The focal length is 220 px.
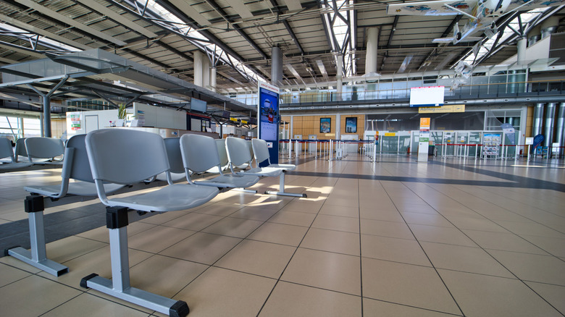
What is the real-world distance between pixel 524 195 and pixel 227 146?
442cm

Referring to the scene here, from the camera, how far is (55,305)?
3.28 ft

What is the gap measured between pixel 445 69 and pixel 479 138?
5.52 meters

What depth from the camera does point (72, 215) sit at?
224 cm

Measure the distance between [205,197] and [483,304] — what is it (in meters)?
1.50

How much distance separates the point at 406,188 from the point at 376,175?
62.3 inches

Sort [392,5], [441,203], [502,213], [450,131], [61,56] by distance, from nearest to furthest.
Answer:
[502,213]
[441,203]
[61,56]
[392,5]
[450,131]

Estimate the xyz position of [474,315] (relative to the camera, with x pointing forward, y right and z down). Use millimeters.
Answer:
(967, 839, 687)

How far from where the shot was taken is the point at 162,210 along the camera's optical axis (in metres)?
1.02

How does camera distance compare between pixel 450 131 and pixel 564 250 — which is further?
pixel 450 131

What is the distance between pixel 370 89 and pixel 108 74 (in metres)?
16.5

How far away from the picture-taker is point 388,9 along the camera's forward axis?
695cm

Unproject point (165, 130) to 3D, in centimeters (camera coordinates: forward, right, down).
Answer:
(557, -294, -70)

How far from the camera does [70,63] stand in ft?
13.3

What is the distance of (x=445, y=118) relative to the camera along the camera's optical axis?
75.1ft

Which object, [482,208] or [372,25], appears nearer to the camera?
[482,208]

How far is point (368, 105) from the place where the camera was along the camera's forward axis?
16.8 meters

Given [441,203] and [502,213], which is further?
[441,203]

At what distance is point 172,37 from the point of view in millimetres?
11648

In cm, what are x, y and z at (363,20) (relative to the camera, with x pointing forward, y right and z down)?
(1064, 391, -662)

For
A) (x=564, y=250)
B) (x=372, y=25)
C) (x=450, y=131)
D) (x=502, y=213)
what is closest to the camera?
(x=564, y=250)

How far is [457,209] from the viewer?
2.62 metres

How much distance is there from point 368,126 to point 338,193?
19494mm
